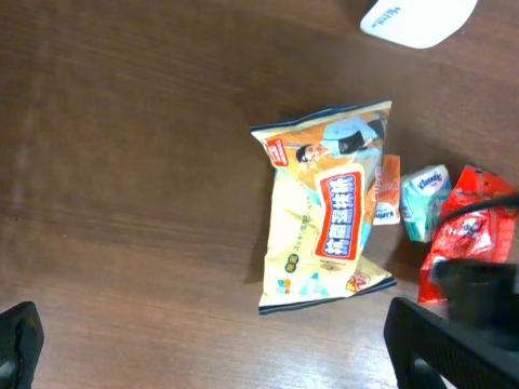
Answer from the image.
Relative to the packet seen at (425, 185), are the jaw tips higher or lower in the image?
Lower

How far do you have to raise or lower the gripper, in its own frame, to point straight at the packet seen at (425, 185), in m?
Down by 0.083 m

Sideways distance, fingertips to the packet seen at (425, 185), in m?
Right by 0.224 m

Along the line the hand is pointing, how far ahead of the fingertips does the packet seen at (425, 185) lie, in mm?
About 271 mm

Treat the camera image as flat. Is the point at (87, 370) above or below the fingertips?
Below

